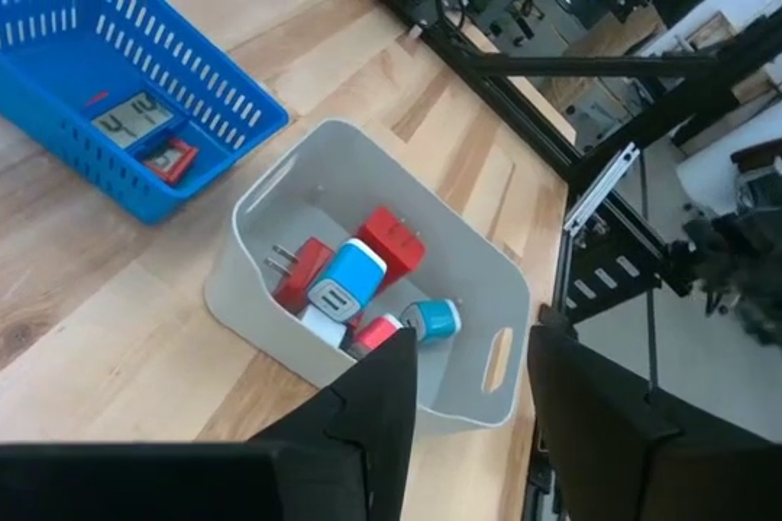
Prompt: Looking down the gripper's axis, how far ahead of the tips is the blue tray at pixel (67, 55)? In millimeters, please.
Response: 228

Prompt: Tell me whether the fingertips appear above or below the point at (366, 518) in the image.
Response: above

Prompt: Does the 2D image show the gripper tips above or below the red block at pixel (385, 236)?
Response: below

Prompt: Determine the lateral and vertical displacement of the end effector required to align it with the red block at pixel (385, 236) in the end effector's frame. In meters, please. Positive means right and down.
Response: (-0.046, 0.037)

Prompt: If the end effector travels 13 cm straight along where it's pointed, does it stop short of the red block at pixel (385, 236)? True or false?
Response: true

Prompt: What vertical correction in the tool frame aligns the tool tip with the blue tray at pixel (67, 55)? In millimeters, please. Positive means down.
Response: -80

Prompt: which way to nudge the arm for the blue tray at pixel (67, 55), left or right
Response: left

